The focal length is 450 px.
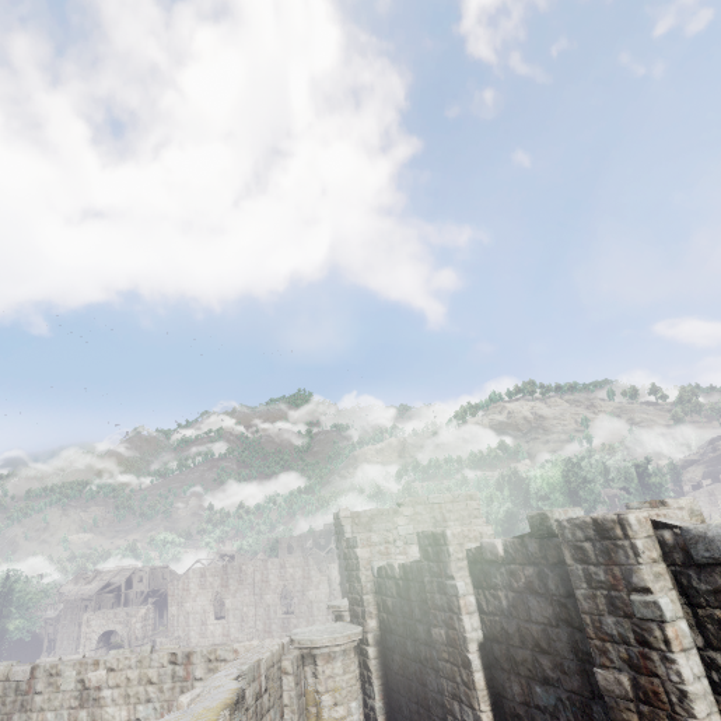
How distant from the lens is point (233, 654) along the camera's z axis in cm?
1209

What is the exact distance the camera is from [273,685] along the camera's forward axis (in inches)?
424

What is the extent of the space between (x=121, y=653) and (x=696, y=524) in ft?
49.8

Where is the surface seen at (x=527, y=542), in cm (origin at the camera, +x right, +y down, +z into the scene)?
(302, 339, 820)

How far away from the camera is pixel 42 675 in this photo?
41.2ft

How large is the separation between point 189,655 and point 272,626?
1616 inches

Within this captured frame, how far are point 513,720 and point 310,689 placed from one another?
20.8 feet

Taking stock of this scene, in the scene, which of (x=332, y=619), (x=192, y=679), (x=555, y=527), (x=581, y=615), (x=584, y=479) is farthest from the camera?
(x=584, y=479)

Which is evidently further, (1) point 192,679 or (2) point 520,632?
(1) point 192,679

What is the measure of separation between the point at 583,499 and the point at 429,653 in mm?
51854

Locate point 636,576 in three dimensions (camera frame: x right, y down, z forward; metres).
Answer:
(3.66, 2.92, 6.02)

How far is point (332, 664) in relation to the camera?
12.3m

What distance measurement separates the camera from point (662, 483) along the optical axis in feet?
189

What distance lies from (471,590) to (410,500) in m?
11.8

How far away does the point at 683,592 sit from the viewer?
19.2ft

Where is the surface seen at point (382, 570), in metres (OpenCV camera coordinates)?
(0.63, 6.30, 13.02)

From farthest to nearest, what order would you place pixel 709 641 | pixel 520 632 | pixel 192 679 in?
pixel 192 679, pixel 520 632, pixel 709 641

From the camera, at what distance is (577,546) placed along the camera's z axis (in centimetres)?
683

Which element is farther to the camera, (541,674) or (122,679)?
(122,679)

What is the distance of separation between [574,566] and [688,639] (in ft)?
4.89

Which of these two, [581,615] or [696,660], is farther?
[581,615]

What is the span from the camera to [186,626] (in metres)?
49.3

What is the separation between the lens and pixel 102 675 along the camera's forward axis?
40.3ft
